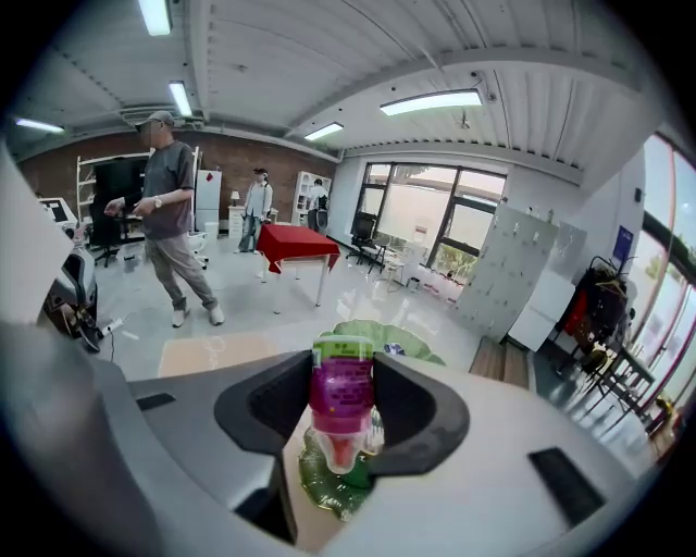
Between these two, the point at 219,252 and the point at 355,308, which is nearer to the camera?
the point at 355,308

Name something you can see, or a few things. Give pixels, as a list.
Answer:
- windows (434, 222)

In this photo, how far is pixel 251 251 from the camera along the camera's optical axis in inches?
117.52

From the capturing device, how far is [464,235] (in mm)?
2706

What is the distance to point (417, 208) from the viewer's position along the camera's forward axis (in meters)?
3.397

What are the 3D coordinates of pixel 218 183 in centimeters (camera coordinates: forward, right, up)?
(275.0, -273.6, 197.8)

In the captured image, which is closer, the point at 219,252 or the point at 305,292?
the point at 305,292

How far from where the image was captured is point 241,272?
221.7cm

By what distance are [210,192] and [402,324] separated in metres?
4.426

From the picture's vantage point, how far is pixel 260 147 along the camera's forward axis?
10.892 ft

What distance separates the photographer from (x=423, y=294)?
297.5 centimetres

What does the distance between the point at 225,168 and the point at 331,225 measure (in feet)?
11.407

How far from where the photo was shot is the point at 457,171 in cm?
254.5

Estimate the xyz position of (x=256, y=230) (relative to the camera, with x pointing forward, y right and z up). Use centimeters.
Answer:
(278.6, -165.0, 83.4)

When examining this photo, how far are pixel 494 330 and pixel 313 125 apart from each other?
513.5cm

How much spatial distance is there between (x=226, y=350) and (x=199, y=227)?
405.8 centimetres

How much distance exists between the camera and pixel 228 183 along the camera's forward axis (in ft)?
10.773

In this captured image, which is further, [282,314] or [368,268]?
[368,268]
